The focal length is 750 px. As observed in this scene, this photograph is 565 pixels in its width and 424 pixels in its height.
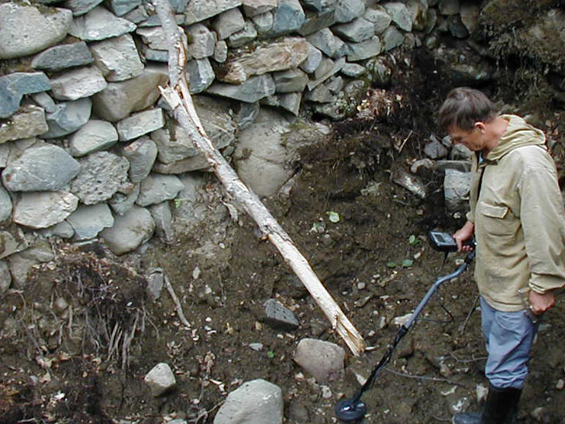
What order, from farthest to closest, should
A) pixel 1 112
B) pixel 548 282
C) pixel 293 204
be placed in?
pixel 293 204 → pixel 1 112 → pixel 548 282

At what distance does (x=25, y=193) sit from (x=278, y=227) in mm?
1524

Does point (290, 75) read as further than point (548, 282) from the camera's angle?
Yes

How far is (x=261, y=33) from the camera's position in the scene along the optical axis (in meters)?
4.81

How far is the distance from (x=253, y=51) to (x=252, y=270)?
1.37 m

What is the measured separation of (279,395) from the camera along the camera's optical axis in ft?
13.1

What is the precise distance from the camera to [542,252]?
3.11 m

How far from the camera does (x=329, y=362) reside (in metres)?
4.21

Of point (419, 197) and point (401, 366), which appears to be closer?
point (401, 366)

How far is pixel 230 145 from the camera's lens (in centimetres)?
476

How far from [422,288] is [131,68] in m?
2.18

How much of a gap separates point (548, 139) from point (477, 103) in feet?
7.76

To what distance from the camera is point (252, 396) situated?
3.94 meters

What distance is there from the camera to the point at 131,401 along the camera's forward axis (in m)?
3.97

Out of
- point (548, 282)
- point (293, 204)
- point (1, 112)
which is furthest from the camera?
point (293, 204)

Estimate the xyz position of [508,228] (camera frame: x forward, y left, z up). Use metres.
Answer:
(3.31, -1.01, -0.07)

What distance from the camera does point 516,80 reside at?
18.5 ft

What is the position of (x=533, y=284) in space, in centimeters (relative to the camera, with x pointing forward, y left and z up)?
(318, -108, -31)

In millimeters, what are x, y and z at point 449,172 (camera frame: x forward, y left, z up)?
(5077, -1135, 269)

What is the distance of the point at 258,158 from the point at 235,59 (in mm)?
651

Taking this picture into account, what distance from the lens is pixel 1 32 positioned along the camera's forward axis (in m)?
3.87

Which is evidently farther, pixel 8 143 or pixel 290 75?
pixel 290 75

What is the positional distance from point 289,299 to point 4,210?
167 centimetres
